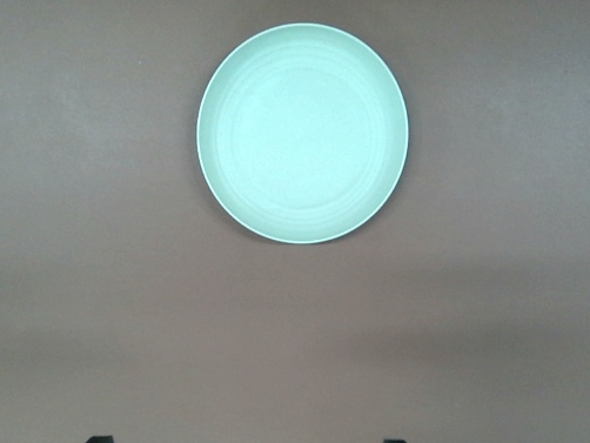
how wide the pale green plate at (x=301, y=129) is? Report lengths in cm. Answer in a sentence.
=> It measures about 22.7 cm.
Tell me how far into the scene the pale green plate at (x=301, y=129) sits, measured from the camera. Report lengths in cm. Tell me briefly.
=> 50.2 cm, roughly.
